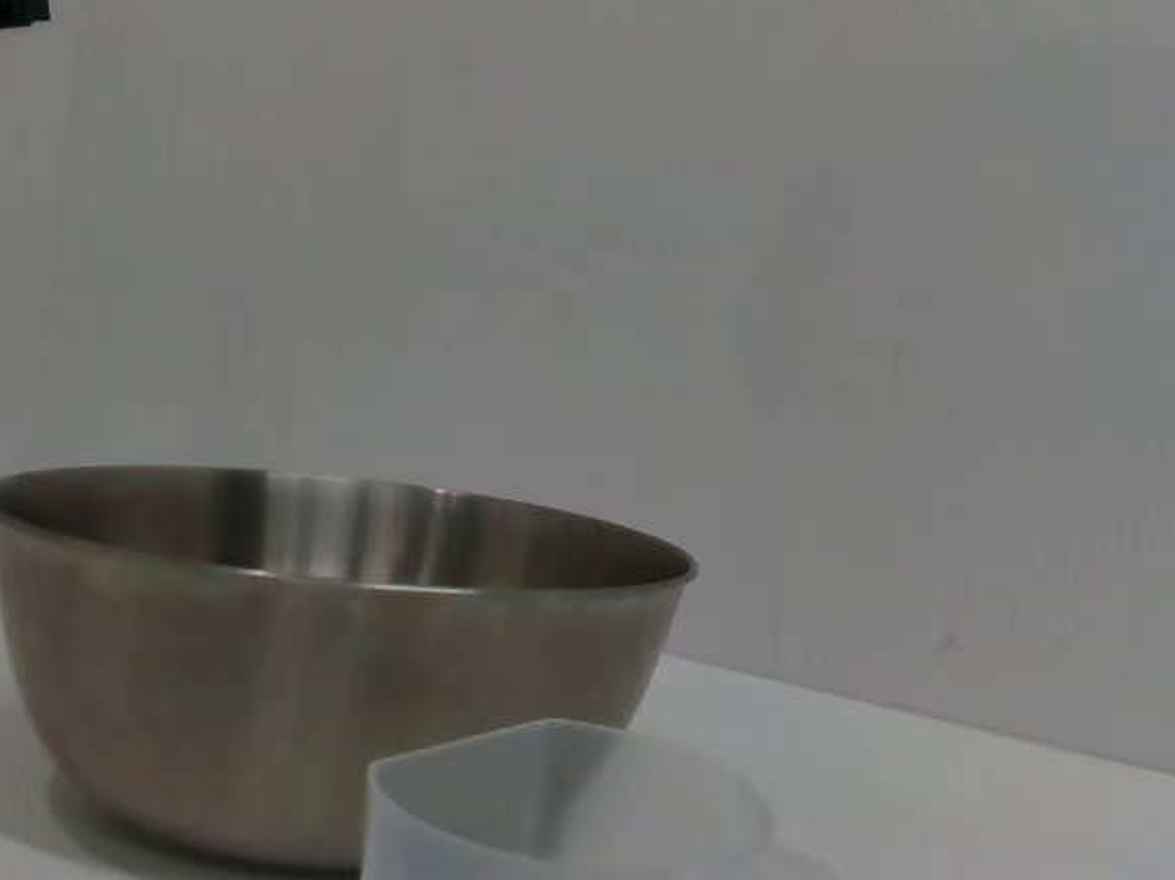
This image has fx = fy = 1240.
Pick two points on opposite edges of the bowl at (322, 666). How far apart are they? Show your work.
True span ~ 18.2 cm
Opposite edges: (6, 644), (640, 701)
Span in pixels = sqrt((640 - 6)**2 + (701 - 644)**2) = 637 px
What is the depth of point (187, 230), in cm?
76.6
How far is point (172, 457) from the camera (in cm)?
77.6
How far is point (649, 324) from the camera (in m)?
0.651
